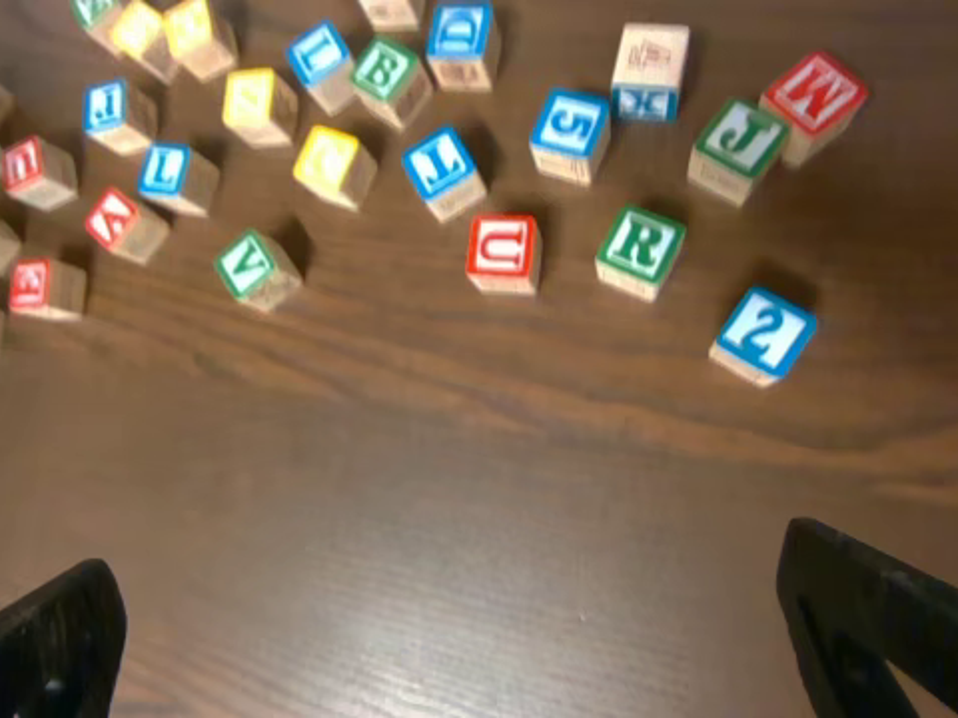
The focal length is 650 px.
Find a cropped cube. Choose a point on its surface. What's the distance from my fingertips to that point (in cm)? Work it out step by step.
Where the fingertips would meet: at (425, 593), depth ≈ 9.5 cm
Cropped cube: at (573, 128), depth ≈ 30.3 cm
Forward = object depth - fingertip depth = 30.3 - 9.5 = 20.8 cm
Right of the fingertips ≈ 6.9 cm
Down from the fingertips ≈ -14.2 cm
Distance = √(forward² + right² + down²) = √(20.8² + 6.9² + (-14.2)²) = 26.1 cm
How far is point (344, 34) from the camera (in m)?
0.39
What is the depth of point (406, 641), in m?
0.32
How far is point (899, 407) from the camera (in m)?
0.27
